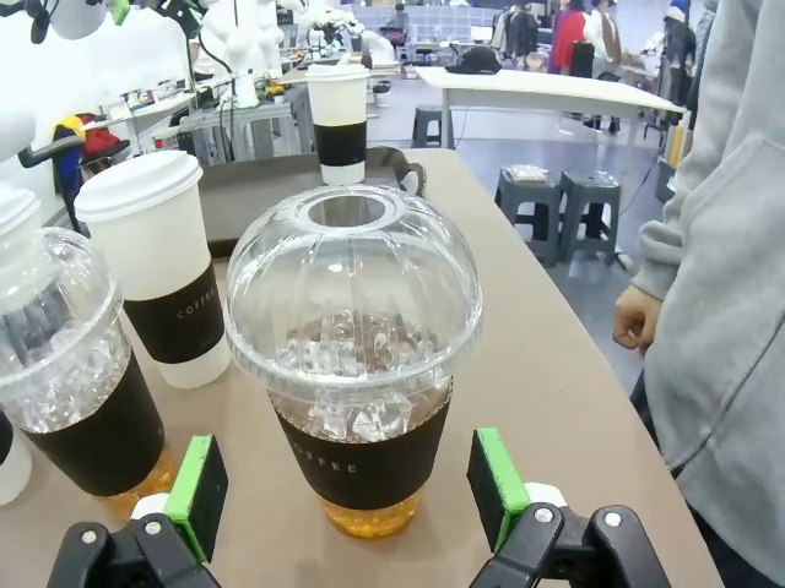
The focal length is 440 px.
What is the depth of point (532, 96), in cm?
158.6
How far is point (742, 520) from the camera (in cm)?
24.9
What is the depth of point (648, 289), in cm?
45.1
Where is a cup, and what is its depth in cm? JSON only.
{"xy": [336, 86], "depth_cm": 53.0}
